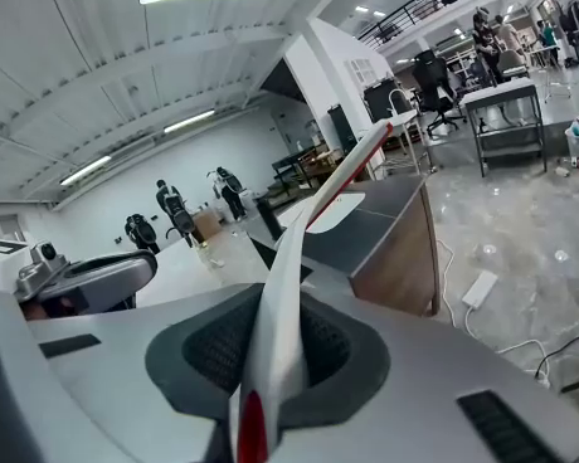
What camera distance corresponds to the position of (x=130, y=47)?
3.426 ft

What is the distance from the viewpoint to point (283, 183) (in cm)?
409.9

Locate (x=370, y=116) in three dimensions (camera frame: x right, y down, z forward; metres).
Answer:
(1.296, -1.716, 2.495)

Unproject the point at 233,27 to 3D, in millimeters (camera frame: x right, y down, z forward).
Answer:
(-723, -2720, 1596)

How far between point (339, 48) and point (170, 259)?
4.911 metres

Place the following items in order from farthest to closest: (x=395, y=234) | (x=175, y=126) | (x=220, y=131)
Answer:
(x=220, y=131)
(x=175, y=126)
(x=395, y=234)

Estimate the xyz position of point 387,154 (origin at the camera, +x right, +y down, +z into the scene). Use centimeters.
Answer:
(153.8, -114.0, 264.1)

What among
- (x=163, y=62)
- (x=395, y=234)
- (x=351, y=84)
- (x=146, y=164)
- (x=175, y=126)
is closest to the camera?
(x=395, y=234)

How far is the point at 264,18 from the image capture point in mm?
1653

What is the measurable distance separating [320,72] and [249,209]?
11.720 feet

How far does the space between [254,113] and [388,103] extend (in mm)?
3980

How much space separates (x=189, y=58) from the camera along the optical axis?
1820 mm

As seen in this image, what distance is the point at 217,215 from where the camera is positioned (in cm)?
481.3

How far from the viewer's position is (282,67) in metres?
3.100

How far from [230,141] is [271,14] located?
11.286 ft

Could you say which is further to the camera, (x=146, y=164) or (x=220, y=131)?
(x=220, y=131)

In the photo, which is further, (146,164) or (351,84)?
(146,164)

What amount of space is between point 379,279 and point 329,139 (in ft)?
10.787

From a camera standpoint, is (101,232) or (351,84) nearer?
(351,84)

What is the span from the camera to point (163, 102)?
8.505ft

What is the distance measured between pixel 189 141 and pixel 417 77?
506.6 centimetres

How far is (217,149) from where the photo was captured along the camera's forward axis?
458.4cm

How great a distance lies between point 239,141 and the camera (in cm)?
479.8
